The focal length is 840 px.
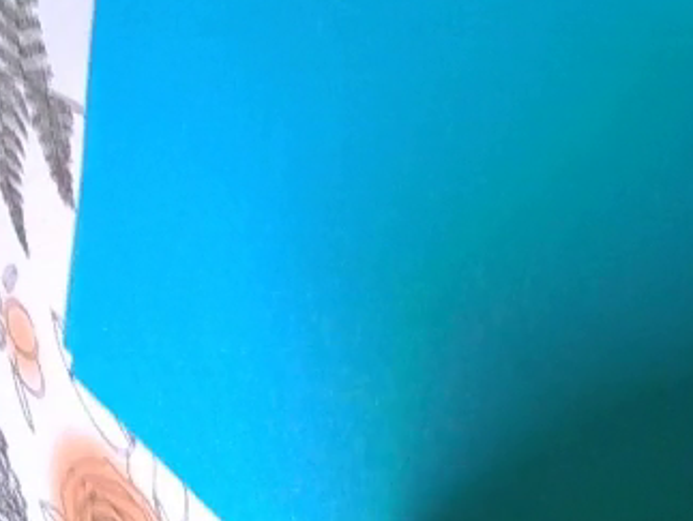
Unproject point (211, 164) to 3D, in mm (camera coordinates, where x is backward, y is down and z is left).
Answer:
(-102, -11, 16)

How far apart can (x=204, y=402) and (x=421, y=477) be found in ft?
0.123

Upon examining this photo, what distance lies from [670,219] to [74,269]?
93 mm

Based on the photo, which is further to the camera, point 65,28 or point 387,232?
point 65,28

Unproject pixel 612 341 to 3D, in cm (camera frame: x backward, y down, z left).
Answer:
(-7.0, 0.7, -2.3)

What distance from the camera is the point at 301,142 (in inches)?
3.57

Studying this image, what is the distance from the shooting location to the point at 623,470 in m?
0.072

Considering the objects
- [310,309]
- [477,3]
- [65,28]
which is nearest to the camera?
[477,3]

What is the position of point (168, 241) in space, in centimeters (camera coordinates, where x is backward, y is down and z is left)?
(-11.2, -0.2, 2.3)

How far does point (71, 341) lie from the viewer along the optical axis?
13.5cm

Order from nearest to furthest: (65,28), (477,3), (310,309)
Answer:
(477,3) < (310,309) < (65,28)

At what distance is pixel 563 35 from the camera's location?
67 mm

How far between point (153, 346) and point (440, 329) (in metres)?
0.053

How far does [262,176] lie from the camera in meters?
0.096

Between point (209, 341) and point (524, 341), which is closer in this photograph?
point (524, 341)

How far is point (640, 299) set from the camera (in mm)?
67

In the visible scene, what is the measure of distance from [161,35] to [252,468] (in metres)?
0.056

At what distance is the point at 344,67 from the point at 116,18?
39 mm

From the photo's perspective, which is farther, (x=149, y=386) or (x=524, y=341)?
(x=149, y=386)

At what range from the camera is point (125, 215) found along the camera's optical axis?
0.117 m

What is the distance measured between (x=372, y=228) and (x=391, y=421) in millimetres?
21

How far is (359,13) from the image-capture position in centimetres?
8.1

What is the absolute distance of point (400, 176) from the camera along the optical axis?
0.082 meters
